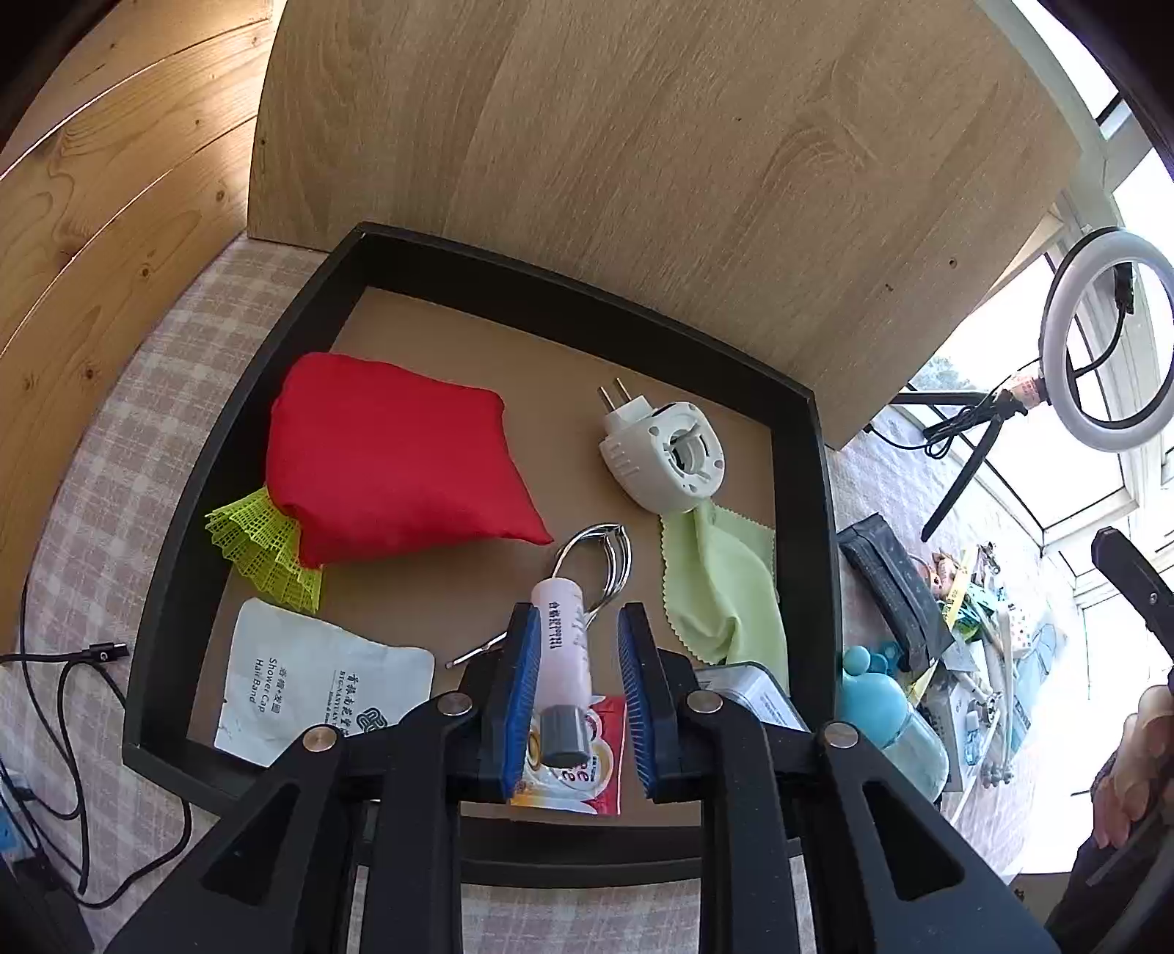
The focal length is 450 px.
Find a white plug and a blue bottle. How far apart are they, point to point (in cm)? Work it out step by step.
White plug: at (664, 456), depth ≈ 22.7 cm
Blue bottle: at (885, 704), depth ≈ 21.3 cm
Gap across the image ≈ 21.2 cm
Depth gap = 22.7 - 21.3 = 1.4 cm
Distance = sqrt(gap across the image^2 + depth gap^2) = sqrt(21.2^2 + 1.4^2) = 21.2 cm
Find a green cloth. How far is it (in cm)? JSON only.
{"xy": [723, 579], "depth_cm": 24.3}
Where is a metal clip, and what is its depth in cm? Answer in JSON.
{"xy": [599, 561], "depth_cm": 24.6}
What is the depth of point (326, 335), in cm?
22.5
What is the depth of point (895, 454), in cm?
43.4
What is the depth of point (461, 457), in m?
0.193
